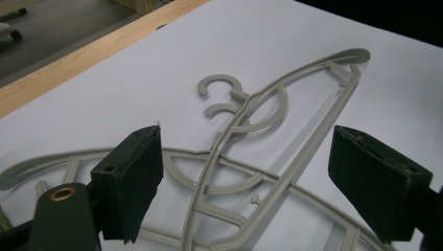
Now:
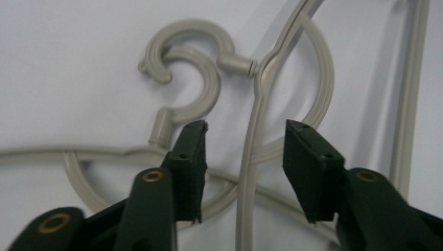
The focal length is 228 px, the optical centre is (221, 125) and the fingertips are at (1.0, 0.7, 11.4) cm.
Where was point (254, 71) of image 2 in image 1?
[245, 98]
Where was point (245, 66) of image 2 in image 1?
[241, 94]
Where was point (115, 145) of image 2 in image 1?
[190, 150]
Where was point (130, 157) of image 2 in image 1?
[199, 155]
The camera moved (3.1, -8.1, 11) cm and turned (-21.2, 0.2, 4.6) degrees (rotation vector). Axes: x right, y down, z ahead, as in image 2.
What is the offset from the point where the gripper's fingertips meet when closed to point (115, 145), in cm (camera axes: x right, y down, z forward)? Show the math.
Same point in image 1: (190, 150)
Lens distortion: small
With the camera's turn undone = (190, 150) rotated by (21.2, -0.2, -4.6) degrees = (187, 67)
Disparity in y = 67 - 145 = -78 px
Pixels from centre = 67 - 125 = -58 px
Depth = (focal length * move down - pixels from centre * move ahead) / disparity = (228 * (-8.1) - (-58) * 11) / (-78) = (-1846.8 - (-638)) / (-78) = -1208.8 / (-78) = 15.5 cm
Right of the camera = (x - centre x) * depth / focal length = (115 - 221) * 15.5 / 228 = -7.2 cm
Down from the camera = (y - centre y) * depth / focal length = (145 - 125) * 15.5 / 228 = 1.4 cm
From the fingertips = (right, down, depth) - fingertips = (-7.2, 1.4, 15.5) - (1.0, 0.7, 11.4) = (-8.2, 0.7, 4.1) cm
Is that point where the fingertips would close? no
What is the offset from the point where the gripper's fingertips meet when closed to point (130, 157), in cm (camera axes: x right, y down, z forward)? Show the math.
Same point in image 1: (199, 155)
Lens distortion: small
With the camera's turn undone = (199, 155) rotated by (21.2, -0.2, -4.6) degrees = (197, 71)
Disparity in y = 71 - 157 = -86 px
Pixels from centre = 71 - 125 = -54 px
Depth = (focal length * move down - pixels from centre * move ahead) / disparity = (228 * (-8.1) - (-54) * 11) / (-86) = (-1846.8 - (-594)) / (-86) = -1252.8 / (-86) = 14.6 cm
Right of the camera = (x - centre x) * depth / focal length = (130 - 221) * 14.6 / 228 = -5.8 cm
Down from the camera = (y - centre y) * depth / focal length = (157 - 125) * 14.6 / 228 = 2.0 cm
From the fingertips = (right, down, depth) - fingertips = (-5.8, 2.0, 14.6) - (1.0, 0.7, 11.4) = (-6.8, 1.3, 3.2) cm
Is that point where the fingertips would close? no
